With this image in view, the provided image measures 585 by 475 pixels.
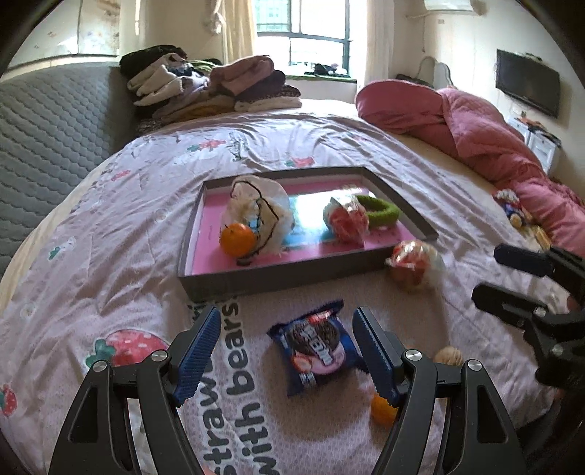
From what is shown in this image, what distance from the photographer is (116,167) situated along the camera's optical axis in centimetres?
51.6

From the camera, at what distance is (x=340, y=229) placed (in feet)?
0.820

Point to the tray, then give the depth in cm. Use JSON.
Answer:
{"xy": [277, 279], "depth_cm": 22.0}

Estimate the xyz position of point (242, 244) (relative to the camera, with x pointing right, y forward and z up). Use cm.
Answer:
(-5.0, 23.9, 0.6)

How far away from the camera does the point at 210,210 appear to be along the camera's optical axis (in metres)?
0.339

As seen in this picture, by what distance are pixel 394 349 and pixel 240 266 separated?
0.647ft

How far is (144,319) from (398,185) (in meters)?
0.476

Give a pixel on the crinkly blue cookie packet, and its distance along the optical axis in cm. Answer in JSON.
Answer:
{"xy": [318, 345], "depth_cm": 15.7}

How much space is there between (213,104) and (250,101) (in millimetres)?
211

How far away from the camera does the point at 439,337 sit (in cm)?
17.6

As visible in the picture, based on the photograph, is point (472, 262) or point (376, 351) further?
point (472, 262)

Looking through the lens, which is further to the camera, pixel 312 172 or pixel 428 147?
pixel 428 147

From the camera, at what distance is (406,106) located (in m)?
0.678

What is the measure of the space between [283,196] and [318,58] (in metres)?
3.647

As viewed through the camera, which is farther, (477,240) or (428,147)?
(428,147)

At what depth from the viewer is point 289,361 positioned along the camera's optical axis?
15.1cm

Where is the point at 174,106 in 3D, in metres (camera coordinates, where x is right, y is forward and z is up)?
(-0.644, 0.961, 0.812)

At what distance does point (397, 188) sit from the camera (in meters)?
0.399

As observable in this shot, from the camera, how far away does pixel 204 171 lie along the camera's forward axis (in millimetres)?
445
